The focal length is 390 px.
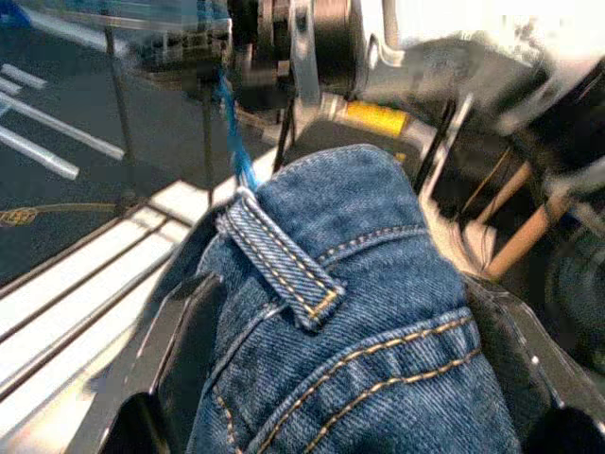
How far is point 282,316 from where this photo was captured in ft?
0.325

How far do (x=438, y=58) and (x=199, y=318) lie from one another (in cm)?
17.5

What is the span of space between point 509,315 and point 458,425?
2.6 centimetres

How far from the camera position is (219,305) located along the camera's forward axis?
0.093 m

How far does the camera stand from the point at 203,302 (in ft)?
0.291

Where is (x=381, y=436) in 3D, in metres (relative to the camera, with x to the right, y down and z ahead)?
(0.016, 0.043, 0.078)

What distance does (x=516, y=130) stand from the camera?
0.766 feet

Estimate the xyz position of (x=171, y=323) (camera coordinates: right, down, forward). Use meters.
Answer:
(-0.028, 0.020, 0.079)

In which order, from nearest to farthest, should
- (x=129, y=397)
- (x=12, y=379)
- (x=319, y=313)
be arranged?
(x=129, y=397), (x=319, y=313), (x=12, y=379)

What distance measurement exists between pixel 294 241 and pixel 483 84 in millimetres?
162

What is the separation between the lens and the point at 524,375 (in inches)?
2.99

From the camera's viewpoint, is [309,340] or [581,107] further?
[581,107]

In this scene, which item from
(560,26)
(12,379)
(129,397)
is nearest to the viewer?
(129,397)

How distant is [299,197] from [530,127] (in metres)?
0.177

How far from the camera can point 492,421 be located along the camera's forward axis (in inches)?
3.35

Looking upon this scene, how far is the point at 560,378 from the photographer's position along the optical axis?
0.070 metres

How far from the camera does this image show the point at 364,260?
0.104m

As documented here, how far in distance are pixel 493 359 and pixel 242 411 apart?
0.200ft

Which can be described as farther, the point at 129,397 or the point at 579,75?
the point at 579,75

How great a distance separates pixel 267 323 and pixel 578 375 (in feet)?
0.220

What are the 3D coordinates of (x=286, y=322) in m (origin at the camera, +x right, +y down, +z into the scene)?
(-0.005, 0.025, 0.100)

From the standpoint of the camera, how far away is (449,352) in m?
0.087

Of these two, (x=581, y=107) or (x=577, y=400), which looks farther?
(x=581, y=107)
